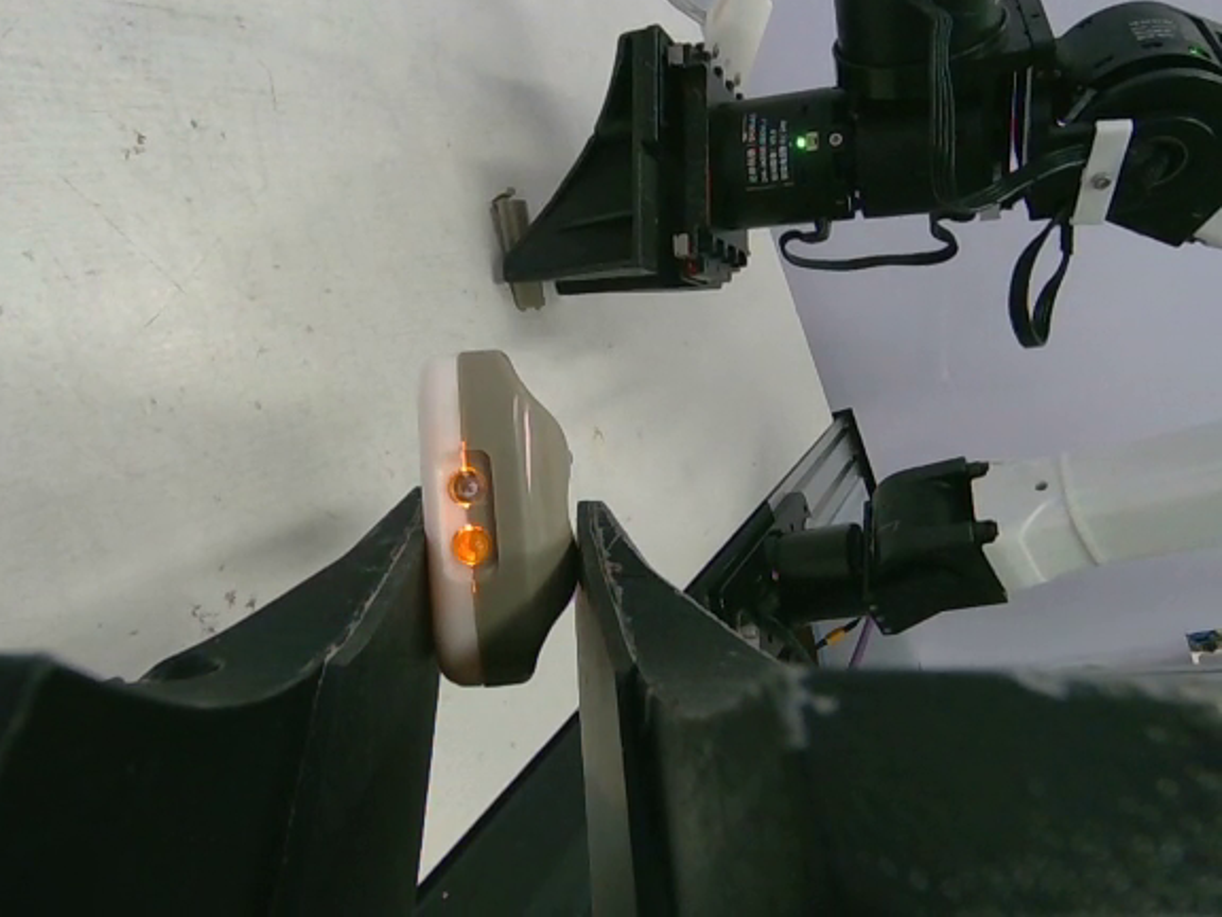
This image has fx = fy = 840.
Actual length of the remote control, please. 1.9 inches.
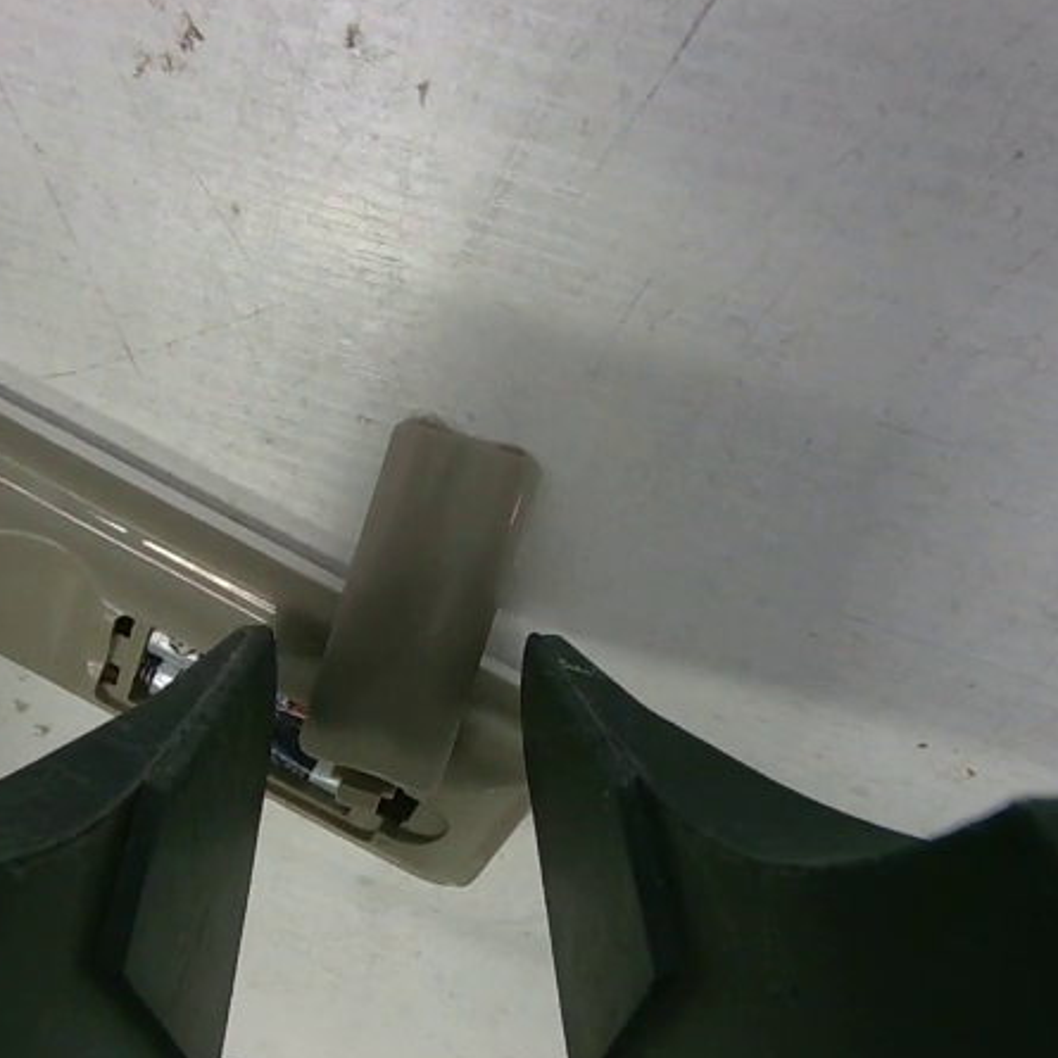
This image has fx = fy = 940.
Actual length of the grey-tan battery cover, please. 2.1 inches.
